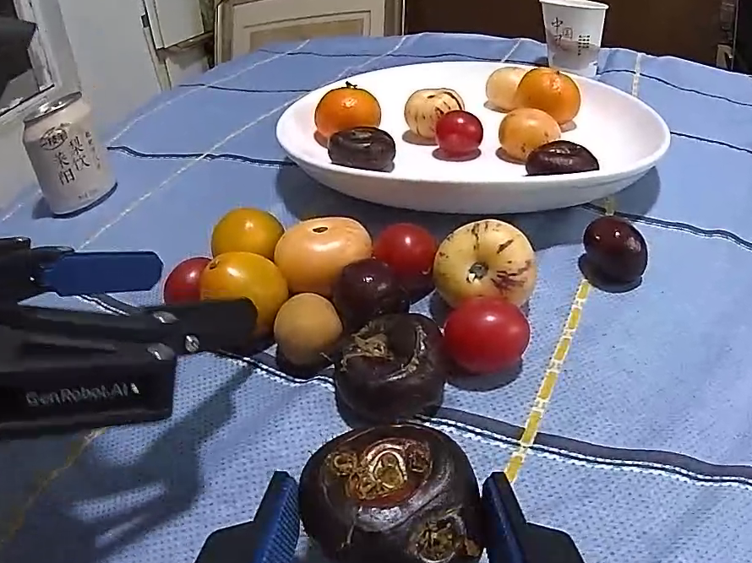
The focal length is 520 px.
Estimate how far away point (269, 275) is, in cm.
20.6
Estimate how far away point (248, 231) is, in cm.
23.0
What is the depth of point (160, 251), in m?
0.284
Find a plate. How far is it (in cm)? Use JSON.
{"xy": [625, 135], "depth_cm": 30.5}
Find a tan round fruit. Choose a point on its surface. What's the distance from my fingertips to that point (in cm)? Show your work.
Where the fingertips would meet: pixel (396, 498), depth ≈ 12.9 cm
Tan round fruit: pixel (306, 329), depth ≈ 19.4 cm
Forward = object depth - fingertip depth = 19.4 - 12.9 = 6.5 cm
Right of the fingertips ≈ -3.3 cm
Down from the fingertips ≈ -4.6 cm
Total distance = √(forward² + right² + down²) = √(6.5² + (-3.3)² + (-4.6)²) = 8.6 cm
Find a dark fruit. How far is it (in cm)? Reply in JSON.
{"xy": [390, 504], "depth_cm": 11.1}
